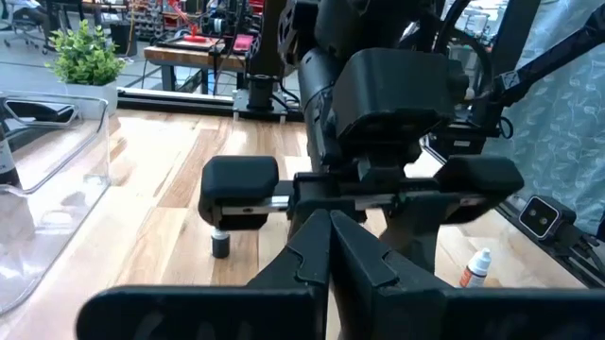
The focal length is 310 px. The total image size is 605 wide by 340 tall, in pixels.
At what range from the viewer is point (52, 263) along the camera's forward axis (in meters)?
0.28

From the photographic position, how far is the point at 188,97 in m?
0.73

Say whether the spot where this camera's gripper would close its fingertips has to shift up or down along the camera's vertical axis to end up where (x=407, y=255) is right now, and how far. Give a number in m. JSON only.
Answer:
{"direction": "down", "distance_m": 0.027}

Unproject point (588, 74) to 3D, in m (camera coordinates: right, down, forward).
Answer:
(1.374, -0.482, 1.469)

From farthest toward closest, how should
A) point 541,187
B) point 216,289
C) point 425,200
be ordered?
point 541,187 > point 425,200 > point 216,289

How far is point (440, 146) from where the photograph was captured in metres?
0.81

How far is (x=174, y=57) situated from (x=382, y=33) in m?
1.35

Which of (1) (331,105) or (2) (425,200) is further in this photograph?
(1) (331,105)

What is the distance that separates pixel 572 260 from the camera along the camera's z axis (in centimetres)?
36.6

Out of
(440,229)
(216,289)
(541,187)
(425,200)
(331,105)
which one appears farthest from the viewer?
(541,187)

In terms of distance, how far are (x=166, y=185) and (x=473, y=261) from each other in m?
0.38

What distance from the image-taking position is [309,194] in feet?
0.54

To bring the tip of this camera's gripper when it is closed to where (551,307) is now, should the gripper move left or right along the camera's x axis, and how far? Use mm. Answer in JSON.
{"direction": "right", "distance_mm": 20}

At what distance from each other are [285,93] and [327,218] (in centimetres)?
69.4

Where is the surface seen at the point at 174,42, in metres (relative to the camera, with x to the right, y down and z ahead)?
(-0.598, -0.598, 1.393)

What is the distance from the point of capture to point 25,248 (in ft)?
0.96

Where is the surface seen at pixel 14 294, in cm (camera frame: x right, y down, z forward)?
(-23.8, 9.9, 24.9)

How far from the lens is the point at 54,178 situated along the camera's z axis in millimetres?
267

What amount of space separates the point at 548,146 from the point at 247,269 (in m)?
1.99

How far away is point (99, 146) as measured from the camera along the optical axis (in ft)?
1.18

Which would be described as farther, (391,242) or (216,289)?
(391,242)

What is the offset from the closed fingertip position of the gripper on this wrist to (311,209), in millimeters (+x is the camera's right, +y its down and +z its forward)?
(-7, -1, 47)

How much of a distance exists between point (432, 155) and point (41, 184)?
624 mm

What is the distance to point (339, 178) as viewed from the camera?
7.06 inches

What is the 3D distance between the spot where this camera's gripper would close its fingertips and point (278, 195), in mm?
69

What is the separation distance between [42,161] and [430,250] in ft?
1.75

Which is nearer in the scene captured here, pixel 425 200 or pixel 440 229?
pixel 425 200
